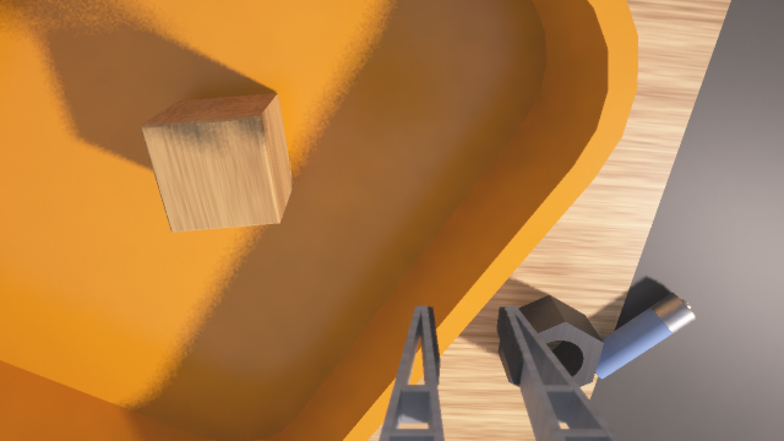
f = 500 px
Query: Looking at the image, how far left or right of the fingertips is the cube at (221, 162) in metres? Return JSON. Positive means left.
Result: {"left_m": 0.070}
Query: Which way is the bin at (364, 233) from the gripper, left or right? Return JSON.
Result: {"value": "left"}
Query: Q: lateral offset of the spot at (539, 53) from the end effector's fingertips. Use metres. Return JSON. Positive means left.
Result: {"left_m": -0.035}
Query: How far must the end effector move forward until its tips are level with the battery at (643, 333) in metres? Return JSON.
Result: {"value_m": 0.080}
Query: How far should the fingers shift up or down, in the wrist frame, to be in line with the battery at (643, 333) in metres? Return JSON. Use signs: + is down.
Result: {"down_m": 0.069}
